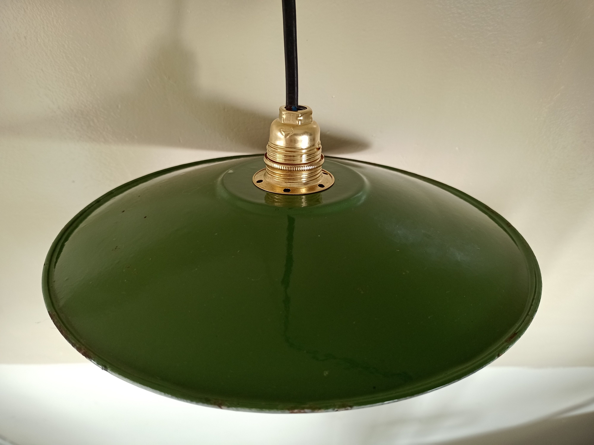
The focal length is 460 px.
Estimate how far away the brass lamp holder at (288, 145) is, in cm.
23.7
